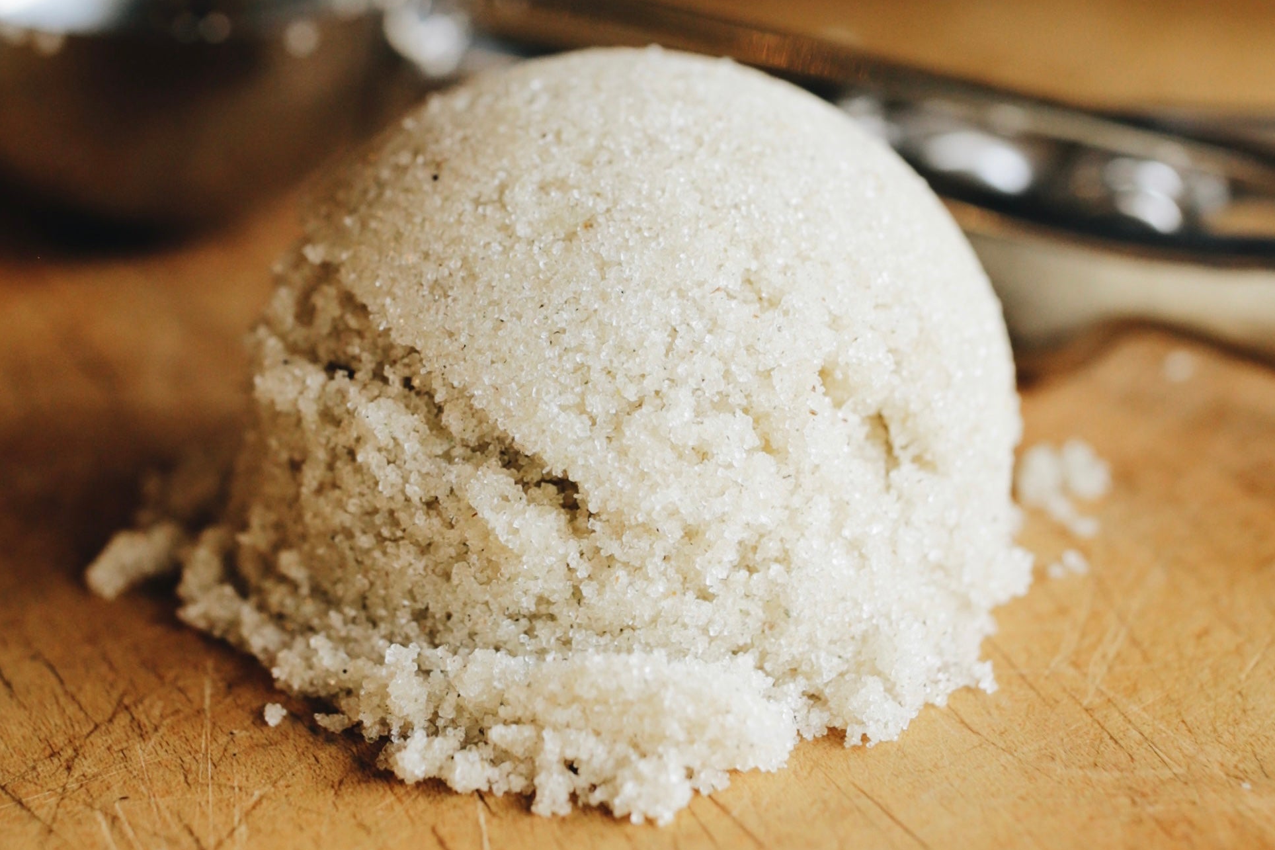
What's the camera's distance to the scoop of sugar scrub at pixel [621, 441]? (Unit: centimetres)
It's 20.8 centimeters away.

How wide is the scoop of sugar scrub at pixel [621, 441], for grasping purposes? (Unit: centimetres)
Probably around 5.4 centimeters.

